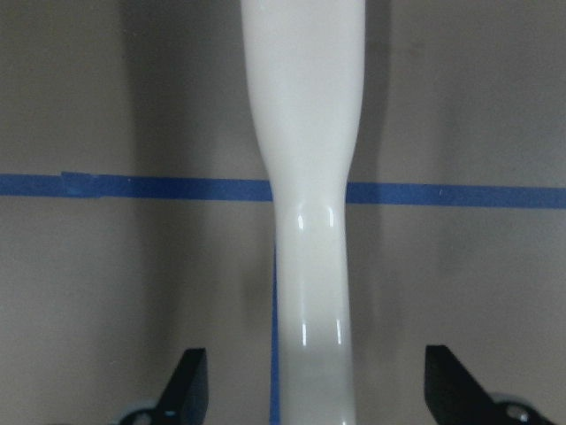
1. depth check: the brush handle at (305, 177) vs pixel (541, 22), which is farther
I think pixel (541, 22).
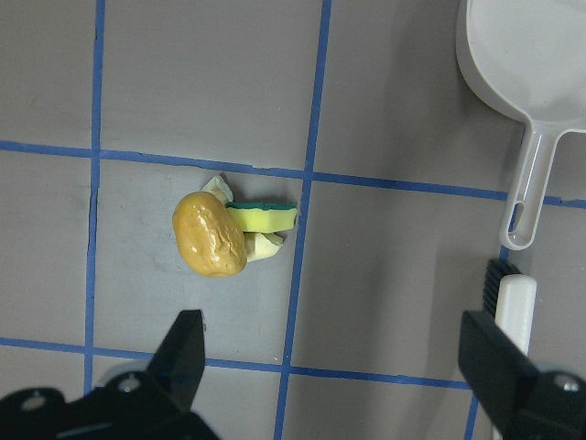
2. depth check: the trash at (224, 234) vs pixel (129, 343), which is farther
I think pixel (129, 343).
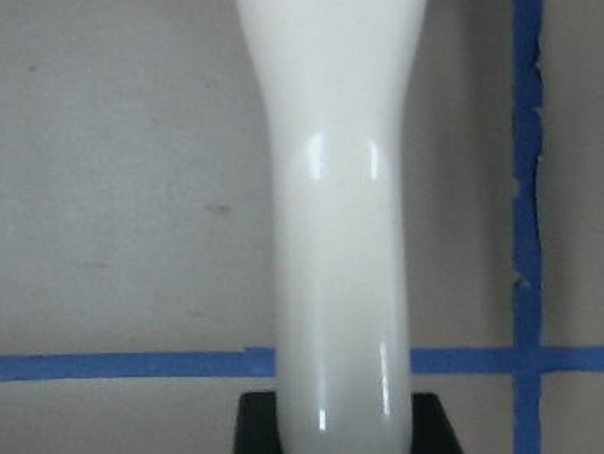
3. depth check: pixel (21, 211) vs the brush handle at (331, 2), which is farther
I think pixel (21, 211).
